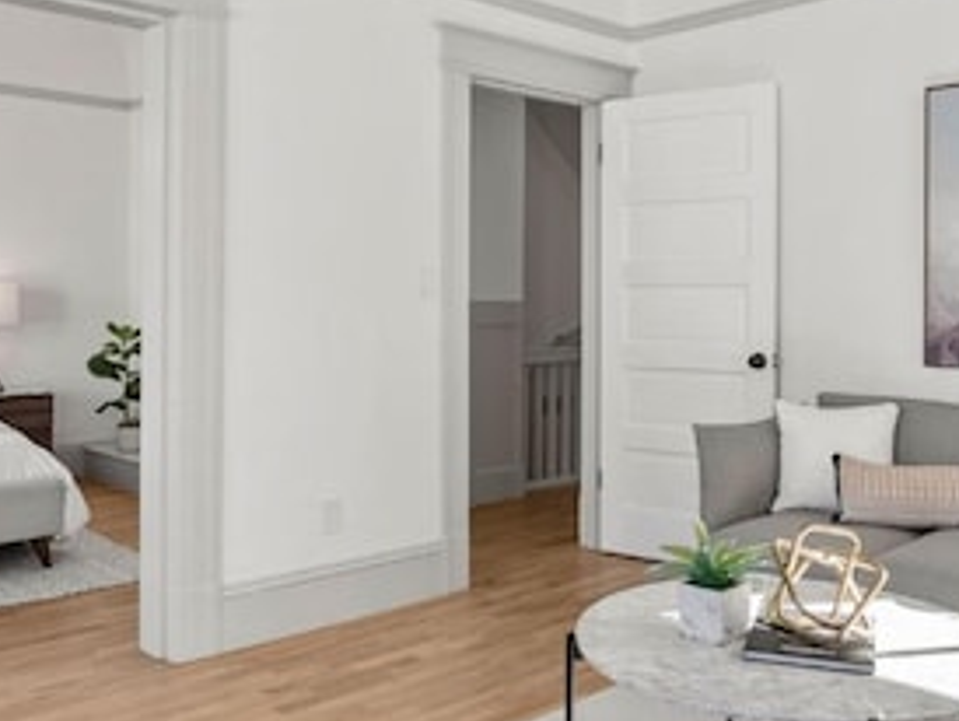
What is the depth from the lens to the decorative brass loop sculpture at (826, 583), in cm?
233.2
